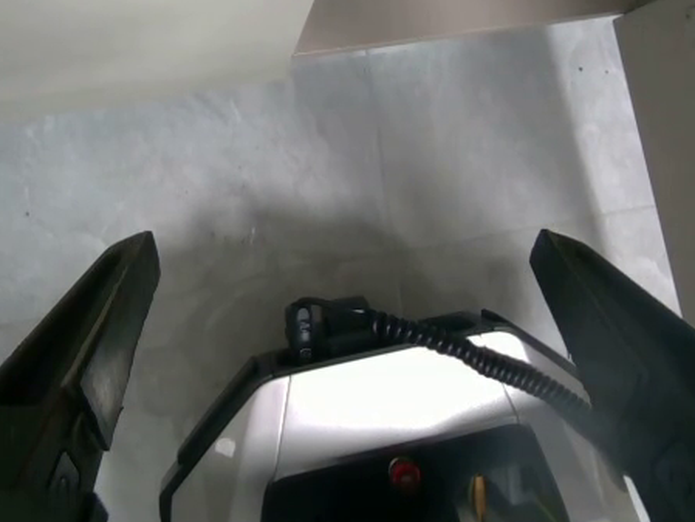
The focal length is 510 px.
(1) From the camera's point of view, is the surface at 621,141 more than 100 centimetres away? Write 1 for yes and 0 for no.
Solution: 0
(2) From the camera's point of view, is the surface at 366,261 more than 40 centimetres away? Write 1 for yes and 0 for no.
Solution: 1
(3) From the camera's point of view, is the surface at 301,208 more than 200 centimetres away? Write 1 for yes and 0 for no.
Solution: 0
